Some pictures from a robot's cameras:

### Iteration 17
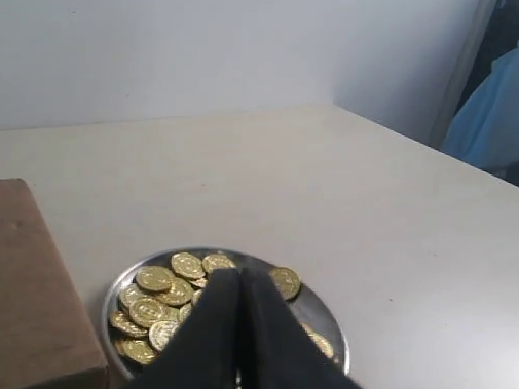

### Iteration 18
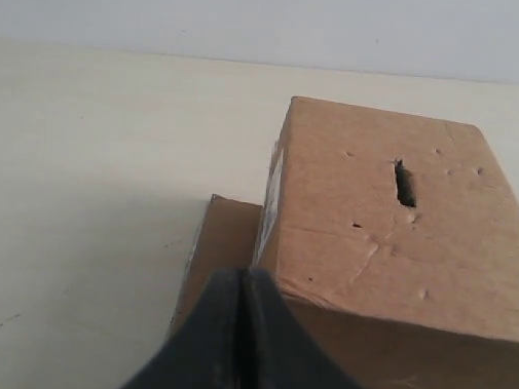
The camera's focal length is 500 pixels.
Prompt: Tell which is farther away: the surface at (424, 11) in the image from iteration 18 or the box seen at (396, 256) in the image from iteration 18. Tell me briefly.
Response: The surface at (424, 11) in the image from iteration 18 sits farther back.


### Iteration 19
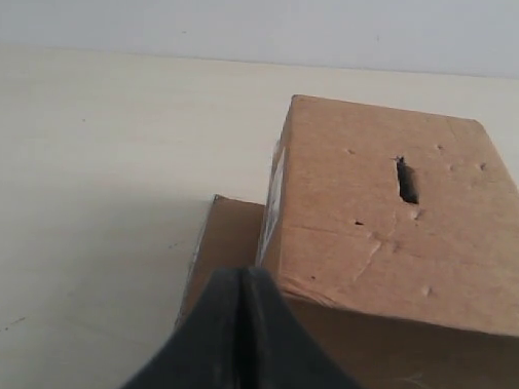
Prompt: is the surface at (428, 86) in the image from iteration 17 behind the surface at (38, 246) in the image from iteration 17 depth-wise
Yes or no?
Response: yes

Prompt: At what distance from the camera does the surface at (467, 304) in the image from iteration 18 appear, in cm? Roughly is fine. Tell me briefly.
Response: 22cm or so.

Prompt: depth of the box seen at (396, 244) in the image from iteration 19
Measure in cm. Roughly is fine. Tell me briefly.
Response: Estimated at 25cm.

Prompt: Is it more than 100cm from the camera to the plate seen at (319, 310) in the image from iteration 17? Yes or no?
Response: no

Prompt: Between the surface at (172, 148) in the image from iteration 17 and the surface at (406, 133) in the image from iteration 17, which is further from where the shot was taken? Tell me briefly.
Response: The surface at (406, 133) in the image from iteration 17, it's more distant.

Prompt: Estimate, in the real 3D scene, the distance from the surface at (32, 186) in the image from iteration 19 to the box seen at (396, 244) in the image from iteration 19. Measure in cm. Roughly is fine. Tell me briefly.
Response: Estimated: 30cm.

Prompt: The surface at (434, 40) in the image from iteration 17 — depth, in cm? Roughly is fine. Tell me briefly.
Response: I'd say 130cm.

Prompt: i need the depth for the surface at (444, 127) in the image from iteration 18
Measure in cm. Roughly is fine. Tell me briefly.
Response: Approximately 35cm.

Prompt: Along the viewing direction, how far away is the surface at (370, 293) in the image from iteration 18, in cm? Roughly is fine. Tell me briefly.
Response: I'd estimate 22cm.

